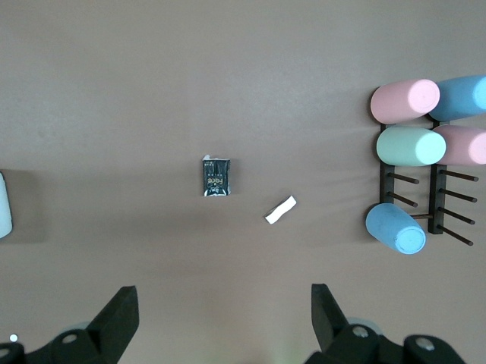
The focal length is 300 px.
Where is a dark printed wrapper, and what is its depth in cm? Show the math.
Pixel: (215, 167)
Endpoints: (216, 158), (217, 195)
Apparent span = √((217 − 216)² + (195 − 158)²) = 37 px
Physical span ≈ 7.1 cm
Distance from the camera = focal length × physical span / apparent span = 300 × 7.1 / 37 = 57.6 cm
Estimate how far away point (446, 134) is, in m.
0.522
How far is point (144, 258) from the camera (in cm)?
63.3
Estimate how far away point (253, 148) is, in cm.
59.2
